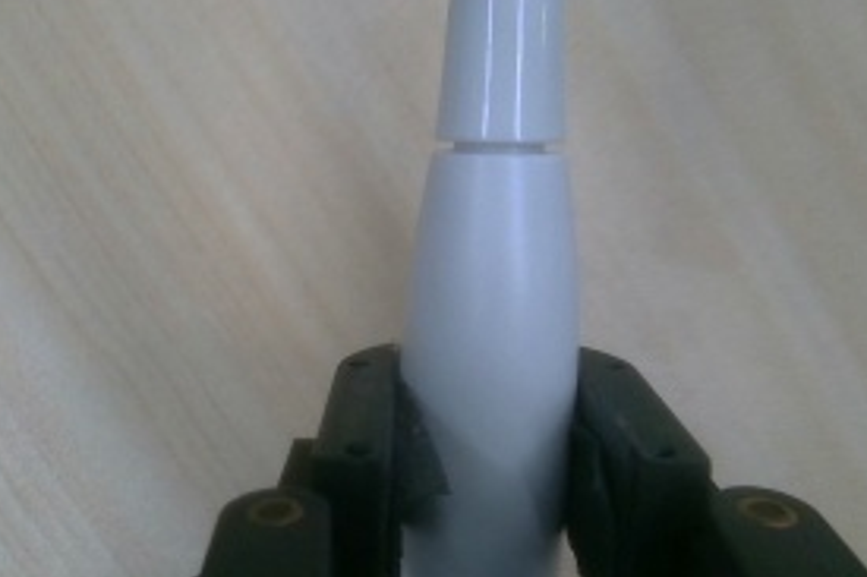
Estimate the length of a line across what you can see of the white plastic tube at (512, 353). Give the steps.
Real size ≈ 2.3 cm
Opposite edges: (401, 353), (575, 353)
Size in pixels = 575 - 401 = 174 px
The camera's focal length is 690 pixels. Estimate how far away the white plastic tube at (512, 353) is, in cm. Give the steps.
Depth = focal length * real size / size in pixels = 690 * 2.3 / 174 = 9.1 cm
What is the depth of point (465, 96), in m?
0.081
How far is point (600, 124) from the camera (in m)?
0.144
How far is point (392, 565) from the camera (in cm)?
8.0
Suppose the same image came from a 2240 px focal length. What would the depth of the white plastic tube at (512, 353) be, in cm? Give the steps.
Depth = focal length * real size / size in pixels = 2240 * 2.3 / 174 = 29.6 cm
